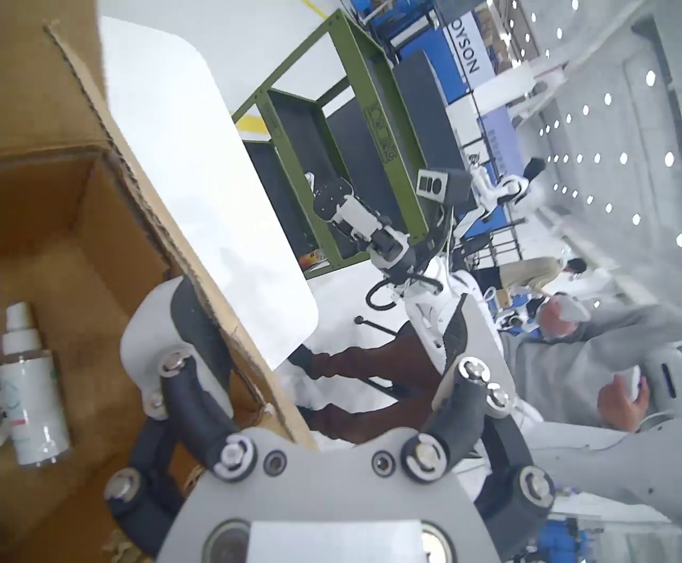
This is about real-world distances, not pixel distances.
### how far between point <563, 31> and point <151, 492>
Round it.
655 centimetres

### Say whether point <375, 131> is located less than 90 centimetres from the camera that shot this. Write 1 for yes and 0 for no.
1

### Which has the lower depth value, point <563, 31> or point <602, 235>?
point <563, 31>

